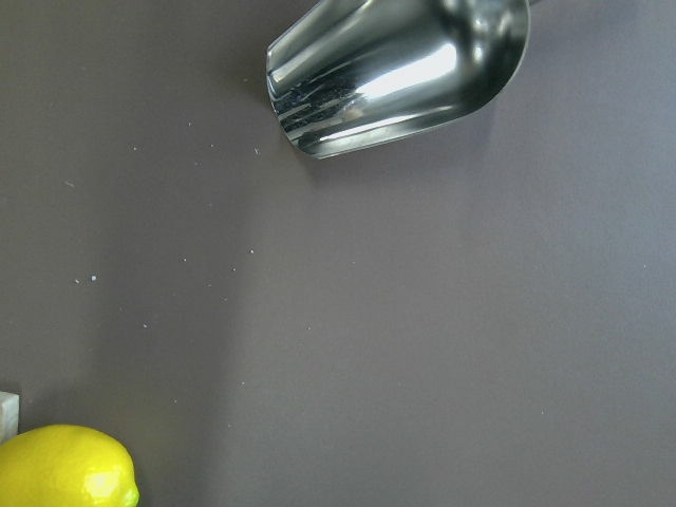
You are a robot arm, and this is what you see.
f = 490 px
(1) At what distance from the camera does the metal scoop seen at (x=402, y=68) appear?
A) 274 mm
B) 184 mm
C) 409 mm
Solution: A
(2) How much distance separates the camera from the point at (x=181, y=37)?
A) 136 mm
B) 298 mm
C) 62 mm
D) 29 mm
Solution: B
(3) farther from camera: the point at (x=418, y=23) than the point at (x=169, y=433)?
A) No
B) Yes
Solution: A
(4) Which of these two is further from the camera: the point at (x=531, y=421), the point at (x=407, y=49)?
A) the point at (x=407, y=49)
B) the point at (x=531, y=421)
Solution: B
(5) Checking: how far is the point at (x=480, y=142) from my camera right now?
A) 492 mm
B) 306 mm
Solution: B
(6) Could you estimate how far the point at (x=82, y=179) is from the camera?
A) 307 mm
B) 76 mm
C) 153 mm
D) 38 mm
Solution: A
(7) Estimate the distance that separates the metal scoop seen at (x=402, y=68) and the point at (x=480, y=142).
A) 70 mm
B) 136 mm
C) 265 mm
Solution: A
